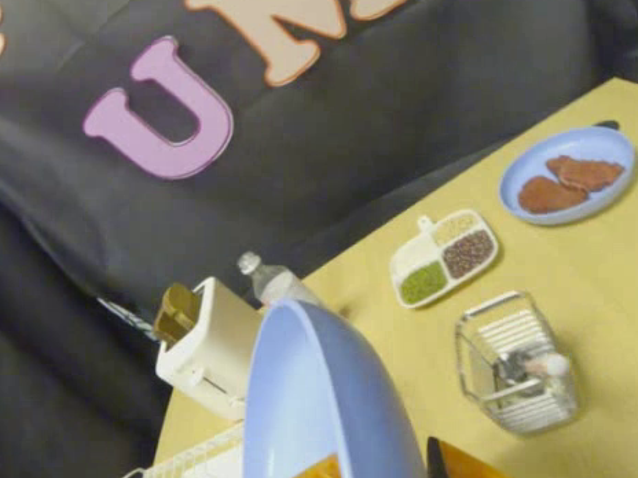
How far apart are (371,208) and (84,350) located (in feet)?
2.432

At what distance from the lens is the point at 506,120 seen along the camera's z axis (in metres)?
0.787

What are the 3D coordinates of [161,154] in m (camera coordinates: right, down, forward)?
(-0.333, -0.203, 0.890)

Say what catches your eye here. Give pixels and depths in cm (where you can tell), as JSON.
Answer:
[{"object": "clear bottle", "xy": [270, 283]}, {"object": "blue plate", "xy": [325, 447]}, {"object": "small white divided dish", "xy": [444, 258], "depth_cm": 61.1}, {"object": "white toaster", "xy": [208, 349], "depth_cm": 58.7}, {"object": "wire basket", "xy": [513, 363]}]

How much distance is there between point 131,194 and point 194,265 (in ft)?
0.782

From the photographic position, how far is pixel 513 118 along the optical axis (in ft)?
2.569

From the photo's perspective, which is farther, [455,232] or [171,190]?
[171,190]

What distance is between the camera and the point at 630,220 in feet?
1.438

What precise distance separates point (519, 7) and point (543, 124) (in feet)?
0.860

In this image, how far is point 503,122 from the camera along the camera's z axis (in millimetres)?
791

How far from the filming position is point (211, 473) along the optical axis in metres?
0.573

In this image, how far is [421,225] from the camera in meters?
0.725

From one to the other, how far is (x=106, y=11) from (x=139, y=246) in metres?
0.601

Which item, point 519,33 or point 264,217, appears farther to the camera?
point 264,217

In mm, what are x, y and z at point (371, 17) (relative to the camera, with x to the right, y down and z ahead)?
(74, -460, 718)

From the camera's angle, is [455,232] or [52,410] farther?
[52,410]

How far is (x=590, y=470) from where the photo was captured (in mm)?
271

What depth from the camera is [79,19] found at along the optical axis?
0.732 metres
